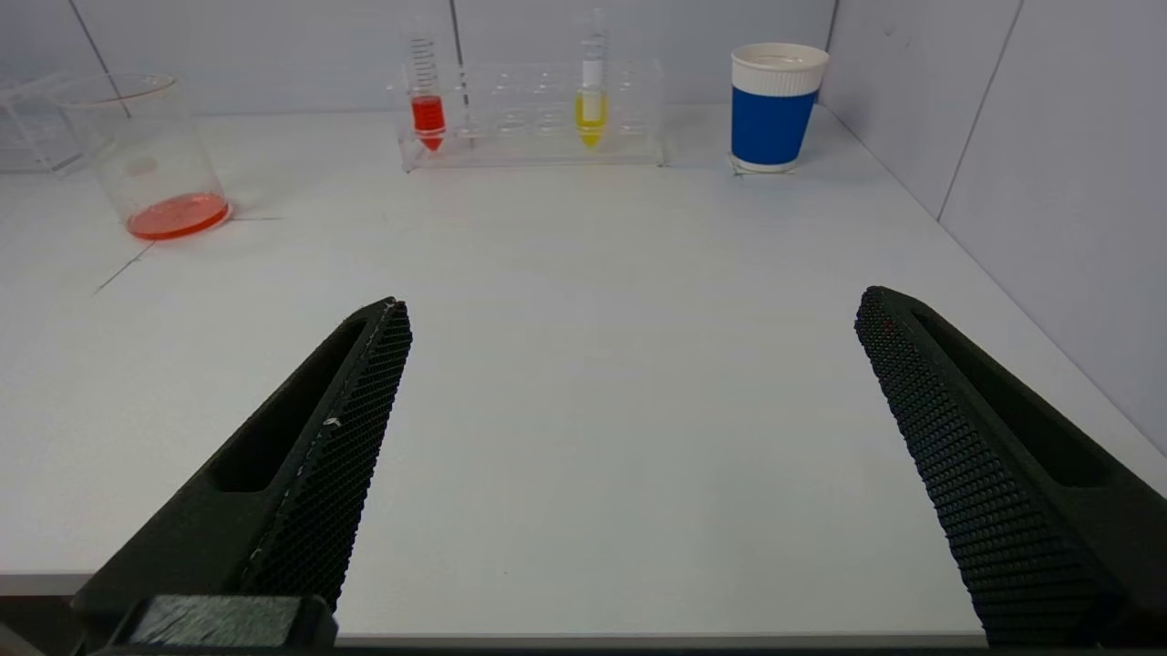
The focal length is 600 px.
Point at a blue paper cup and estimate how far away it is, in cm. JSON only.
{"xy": [779, 69], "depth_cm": 45.4}
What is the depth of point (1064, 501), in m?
0.07
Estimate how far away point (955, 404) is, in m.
0.09
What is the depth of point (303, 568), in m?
0.08
